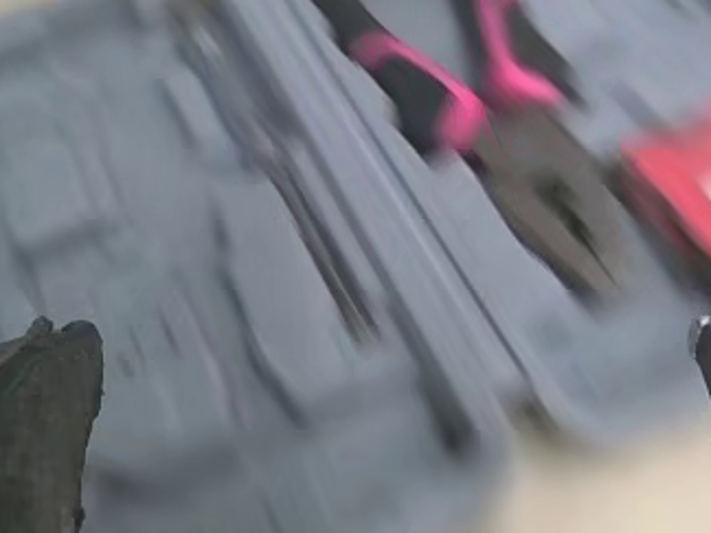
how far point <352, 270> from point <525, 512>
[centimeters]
7.0 centimeters
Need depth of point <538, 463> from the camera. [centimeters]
19.9 centimeters
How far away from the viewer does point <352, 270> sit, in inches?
8.4 inches
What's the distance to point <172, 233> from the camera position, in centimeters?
23.5 centimeters
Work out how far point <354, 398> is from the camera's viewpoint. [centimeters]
20.2 centimeters
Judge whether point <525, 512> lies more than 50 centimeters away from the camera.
no
